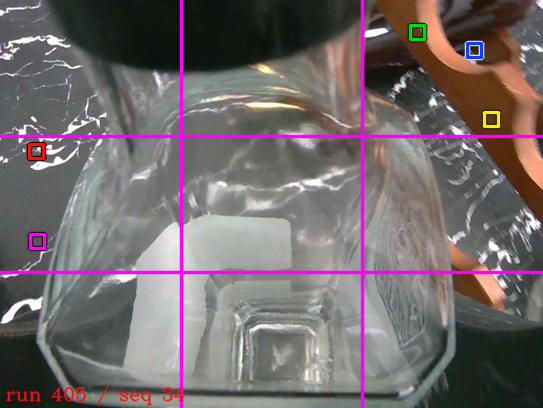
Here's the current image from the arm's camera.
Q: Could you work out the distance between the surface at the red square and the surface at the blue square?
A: The surface at the blue square lies at a distance from the surface at the red square of about 460 mm.
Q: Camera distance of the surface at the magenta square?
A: From the viewpoint of this photo, the surface at the magenta square is 277 mm away.
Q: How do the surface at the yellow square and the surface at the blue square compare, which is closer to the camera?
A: Comparing the surface at the yellow square with the surface at the blue square, the nearer to the camera is the surface at the yellow square.
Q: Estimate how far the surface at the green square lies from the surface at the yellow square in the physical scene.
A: A string stretched from the surface at the yellow square to the surface at the green square would measure 74 mm.
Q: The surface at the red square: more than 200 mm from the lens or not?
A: yes
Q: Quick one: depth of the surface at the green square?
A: In camera coordinates, the surface at the green square has a depth of 230 mm.
